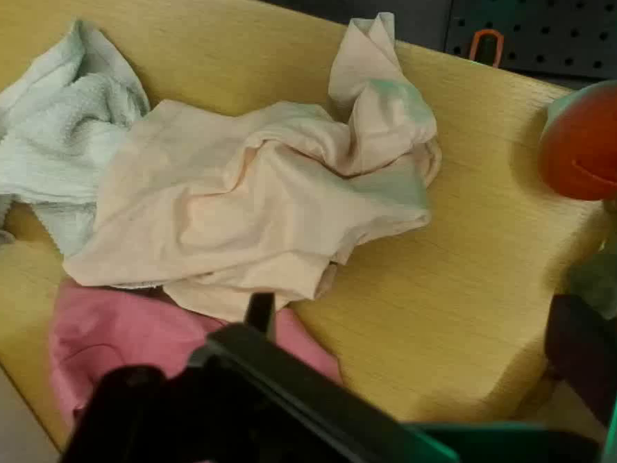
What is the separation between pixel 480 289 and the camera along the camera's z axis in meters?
0.407

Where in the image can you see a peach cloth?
[266, 195]

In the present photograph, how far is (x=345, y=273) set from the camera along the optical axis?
1.399ft

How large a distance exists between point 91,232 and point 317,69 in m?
0.241

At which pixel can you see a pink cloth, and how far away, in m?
(142, 328), 0.450 m

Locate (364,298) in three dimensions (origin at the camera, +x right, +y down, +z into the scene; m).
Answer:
(0.047, 0.057, 0.426)

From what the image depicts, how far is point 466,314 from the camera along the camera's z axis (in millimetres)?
411

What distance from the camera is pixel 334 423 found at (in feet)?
0.273

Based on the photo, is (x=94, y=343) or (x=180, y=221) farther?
(x=94, y=343)

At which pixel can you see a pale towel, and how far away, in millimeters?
[58,140], 420 millimeters

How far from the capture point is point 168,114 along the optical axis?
0.418 meters

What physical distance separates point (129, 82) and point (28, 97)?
0.089m

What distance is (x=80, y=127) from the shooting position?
42.7cm

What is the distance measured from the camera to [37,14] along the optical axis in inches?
17.95

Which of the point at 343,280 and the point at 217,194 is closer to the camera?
the point at 217,194

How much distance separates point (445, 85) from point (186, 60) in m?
0.215

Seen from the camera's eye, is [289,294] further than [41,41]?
No

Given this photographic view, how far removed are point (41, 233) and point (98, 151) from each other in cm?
11.6

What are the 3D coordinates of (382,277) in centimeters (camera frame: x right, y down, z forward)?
(6.2, 3.8, 42.1)

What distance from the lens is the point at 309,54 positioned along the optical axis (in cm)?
41.5
